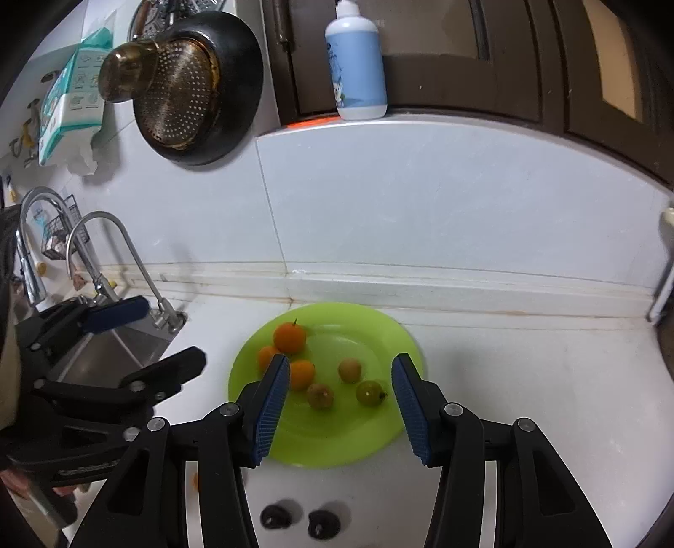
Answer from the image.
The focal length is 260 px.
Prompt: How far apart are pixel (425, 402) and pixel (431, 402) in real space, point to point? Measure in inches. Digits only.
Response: 0.1

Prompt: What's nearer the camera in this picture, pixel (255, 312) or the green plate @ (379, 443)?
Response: green plate @ (379, 443)

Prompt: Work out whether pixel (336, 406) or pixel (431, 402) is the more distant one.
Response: pixel (336, 406)

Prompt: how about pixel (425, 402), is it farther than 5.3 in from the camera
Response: No.

